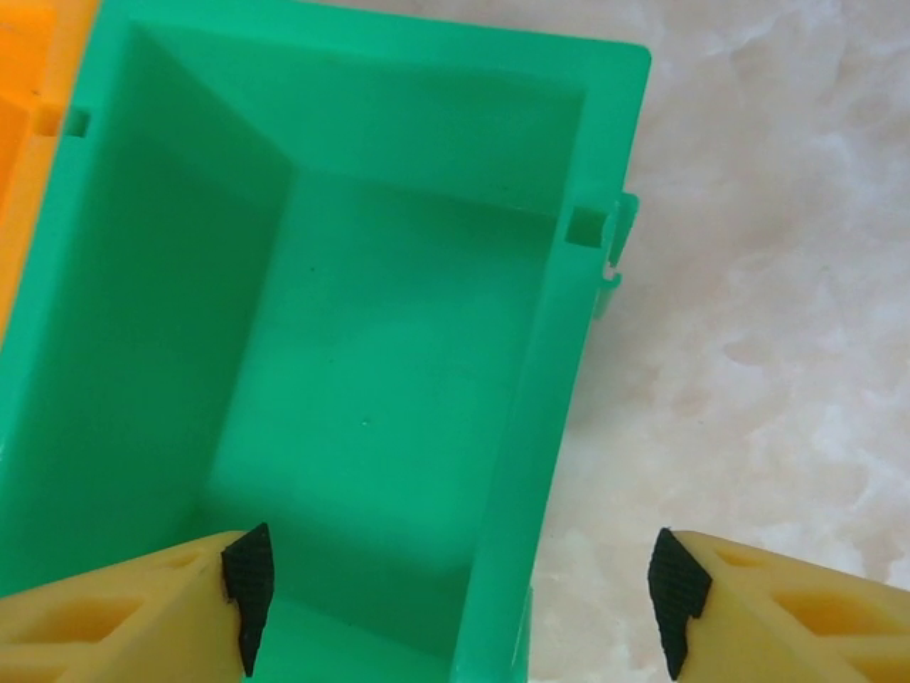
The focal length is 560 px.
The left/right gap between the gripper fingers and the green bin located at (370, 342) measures 2.8 centimeters to the left.
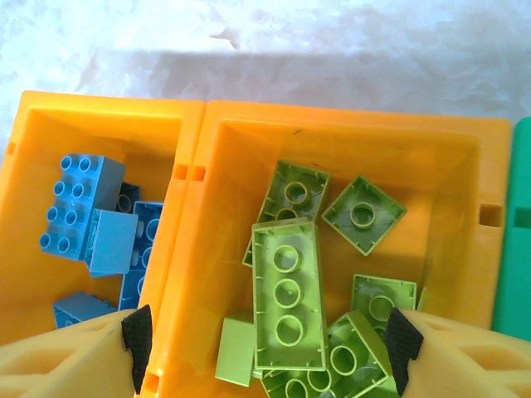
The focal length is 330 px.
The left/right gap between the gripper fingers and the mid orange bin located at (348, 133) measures 3.3 centimeters to the right.
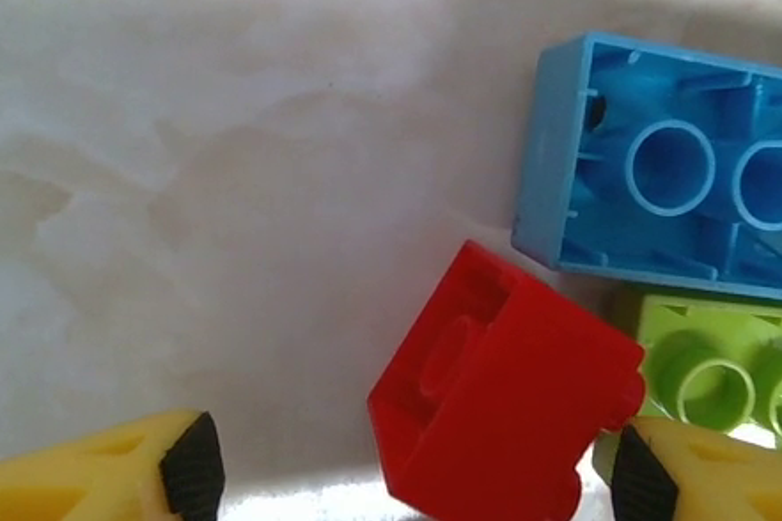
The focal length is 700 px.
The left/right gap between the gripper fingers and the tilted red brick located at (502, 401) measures 1.0 centimeters to the right.
